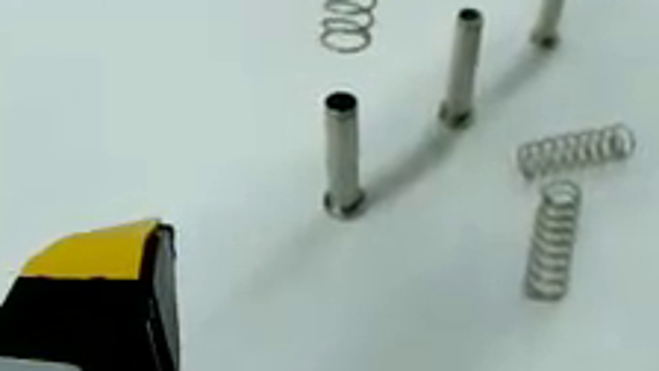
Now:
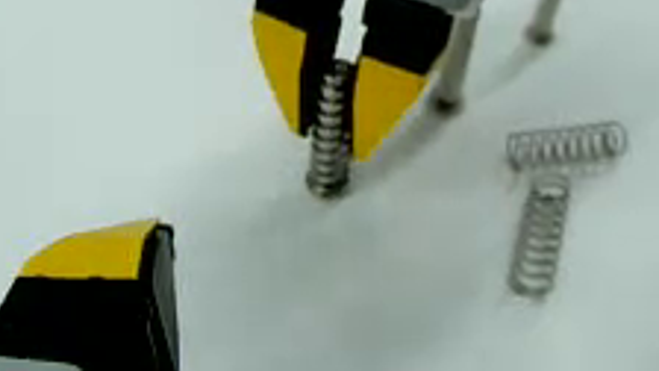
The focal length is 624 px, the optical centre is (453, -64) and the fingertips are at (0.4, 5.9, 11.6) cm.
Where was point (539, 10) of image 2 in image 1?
[543, 14]
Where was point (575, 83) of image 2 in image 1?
[581, 88]
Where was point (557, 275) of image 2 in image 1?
[570, 281]
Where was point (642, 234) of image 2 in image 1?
[654, 234]
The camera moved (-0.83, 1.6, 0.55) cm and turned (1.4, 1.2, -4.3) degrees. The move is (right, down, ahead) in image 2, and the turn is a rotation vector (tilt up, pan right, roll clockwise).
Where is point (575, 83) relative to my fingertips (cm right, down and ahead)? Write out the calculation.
In image 1: (581, 88)
Lens distortion: small
Corrected for the turn = (581, 88) rotated by (-1.4, -1.2, 4.3) degrees = (556, 112)
Parallax in y = 112 - 83 = 29 px
Pixels from centre = 112 - (-64) = 176 px
Depth = (focal length * move down - pixels from centre * move ahead) / parallax = (624 * 1.6 - 176 * 0.55) / 29 = (998.4 - 96.8) / 29 = 901.6 / 29 = 31.1 cm
Right of the camera ≈ 6.3 cm
Down from the camera ≈ 7.6 cm
From the fingertips = (right, down, depth) - fingertips = (6.3, 7.6, 31.1) - (0.4, 5.9, 11.6) = (5.9, 1.7, 19.5) cm
If I closed now, would that point be between the fingertips? no
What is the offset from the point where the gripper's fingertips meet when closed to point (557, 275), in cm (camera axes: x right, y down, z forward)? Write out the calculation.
In image 1: (570, 281)
Lens distortion: too large to triangulate
Depth by eye ≈ 20.4 cm
Right of the camera ≈ 3.8 cm
Down from the camera ≈ 12.5 cm
From the fingertips = (right, down, depth) - fingertips = (3.8, 12.5, 20.4) - (0.4, 5.9, 11.6) = (3.4, 6.6, 8.8) cm
If I closed now, would that point be between the fingertips? no
